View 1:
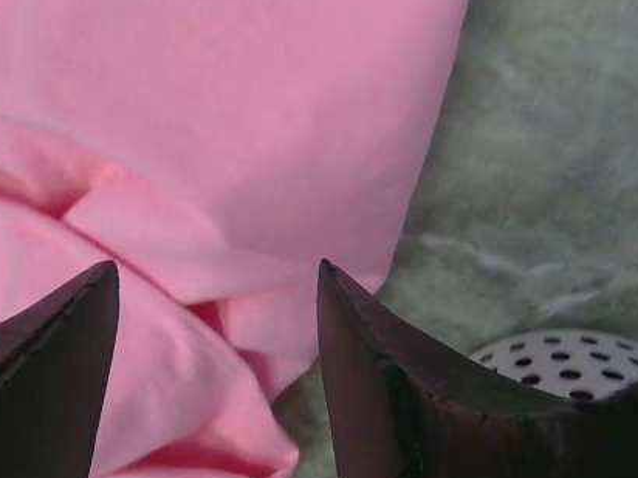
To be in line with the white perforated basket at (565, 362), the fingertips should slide 112 mm to the right.
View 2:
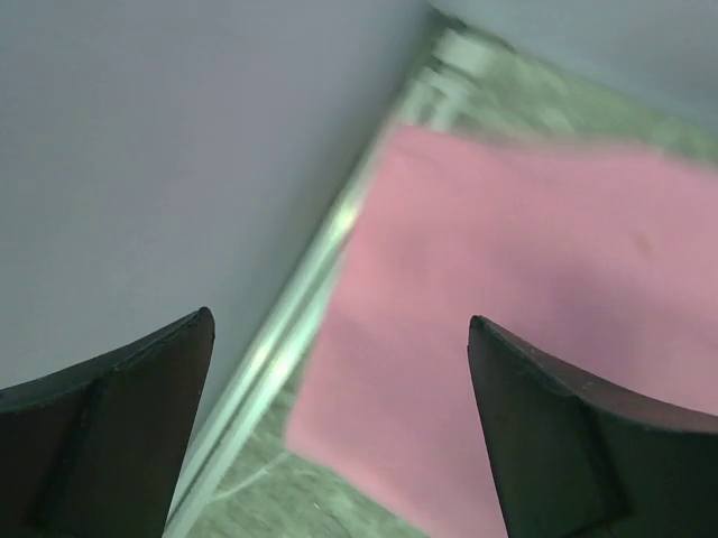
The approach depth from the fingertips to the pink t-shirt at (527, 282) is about 69 mm.
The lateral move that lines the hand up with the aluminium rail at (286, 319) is 50 mm to the left.
